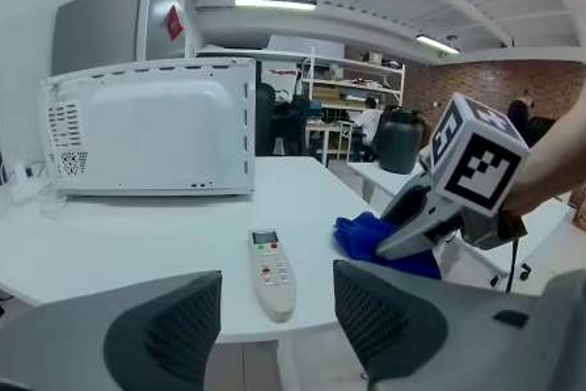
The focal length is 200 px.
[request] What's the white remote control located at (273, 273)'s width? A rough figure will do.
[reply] 4cm
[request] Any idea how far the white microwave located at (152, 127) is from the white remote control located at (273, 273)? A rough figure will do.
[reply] 28cm
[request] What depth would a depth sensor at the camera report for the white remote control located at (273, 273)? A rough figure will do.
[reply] 20cm
